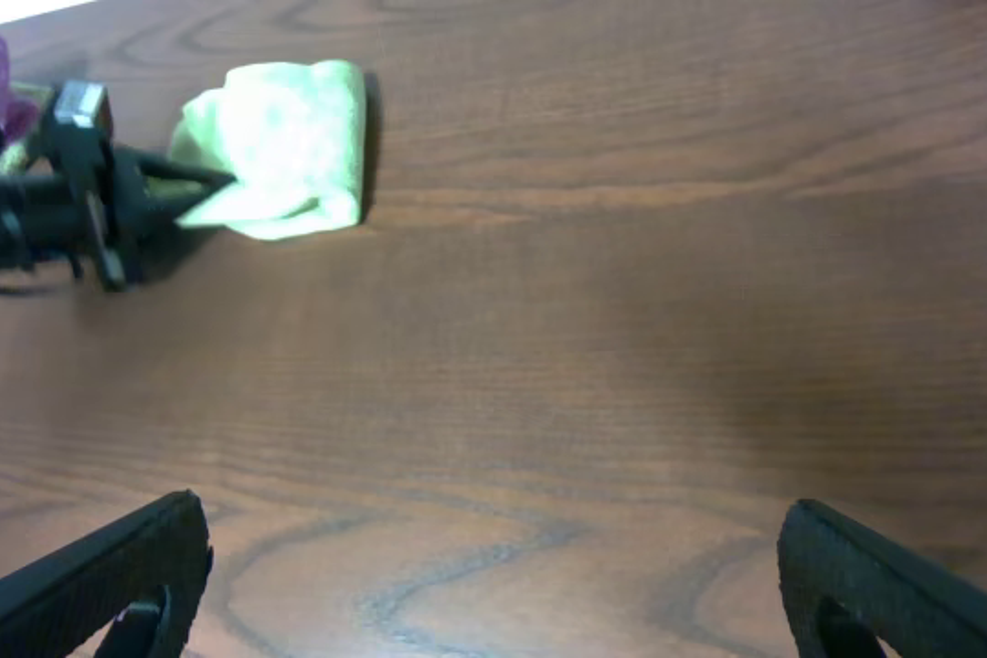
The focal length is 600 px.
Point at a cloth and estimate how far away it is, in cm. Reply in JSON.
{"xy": [271, 128], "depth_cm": 41.1}
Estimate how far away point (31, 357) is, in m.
0.431
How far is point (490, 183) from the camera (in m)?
0.383
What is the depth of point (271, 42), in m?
0.517
